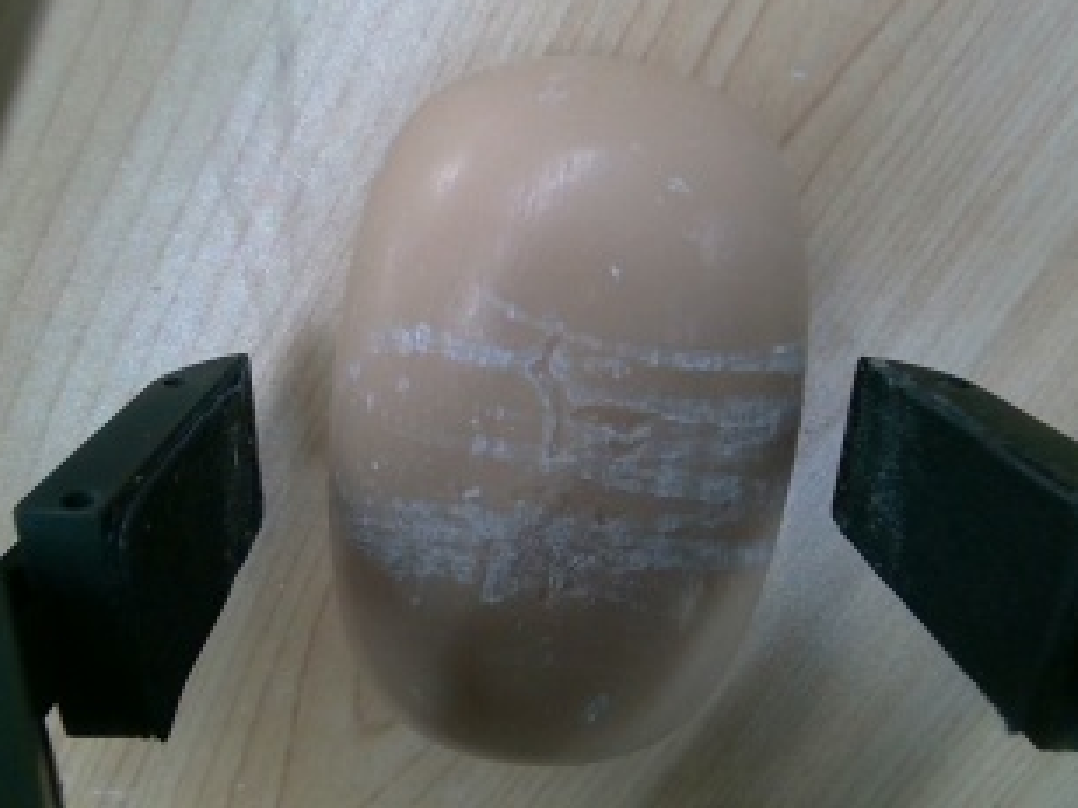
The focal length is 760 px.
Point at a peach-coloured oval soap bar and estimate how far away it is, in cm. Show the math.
Position in the image: (572, 334)
Edge pixels: (530, 756), (599, 60)
Size in pixels = √((599 - 530)² + (756 - 60)²) = 699 px
True size ≈ 8.3 cm
Depth = focal length · true size / size in pixels = 760 · 8.3 / 699 = 9.0 cm
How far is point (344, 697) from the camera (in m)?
0.124
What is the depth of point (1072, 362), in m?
0.109
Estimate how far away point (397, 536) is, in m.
0.091
